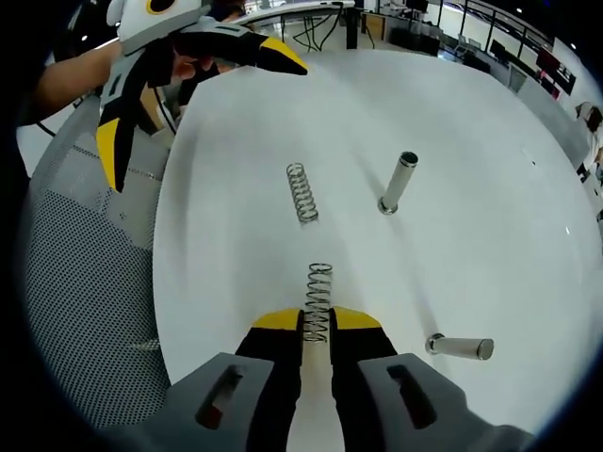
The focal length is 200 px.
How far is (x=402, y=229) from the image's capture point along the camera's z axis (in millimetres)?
143

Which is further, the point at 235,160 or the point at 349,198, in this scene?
the point at 235,160

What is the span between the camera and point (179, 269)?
139 mm

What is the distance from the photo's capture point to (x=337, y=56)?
1.149 ft

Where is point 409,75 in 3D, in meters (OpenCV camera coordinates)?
(0.205, -0.303, 0.291)

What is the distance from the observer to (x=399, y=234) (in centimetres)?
14.1

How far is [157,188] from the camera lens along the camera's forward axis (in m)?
0.203

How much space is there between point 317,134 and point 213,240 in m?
0.148

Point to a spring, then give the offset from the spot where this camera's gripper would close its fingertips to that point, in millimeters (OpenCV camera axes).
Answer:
(318, 287), offset (2, -18, 3)

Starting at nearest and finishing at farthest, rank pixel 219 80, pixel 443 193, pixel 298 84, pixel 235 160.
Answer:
pixel 443 193, pixel 235 160, pixel 298 84, pixel 219 80

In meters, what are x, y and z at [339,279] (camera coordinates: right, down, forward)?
(0.020, 0.038, 0.130)

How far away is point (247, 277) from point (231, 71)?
49.0 cm

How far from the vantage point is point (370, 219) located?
14.9 cm

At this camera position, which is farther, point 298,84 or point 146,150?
point 298,84

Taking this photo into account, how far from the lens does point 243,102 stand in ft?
0.833

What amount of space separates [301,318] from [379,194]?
0.376 ft

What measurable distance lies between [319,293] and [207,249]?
3.75 inches

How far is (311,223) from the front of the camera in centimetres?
15.1
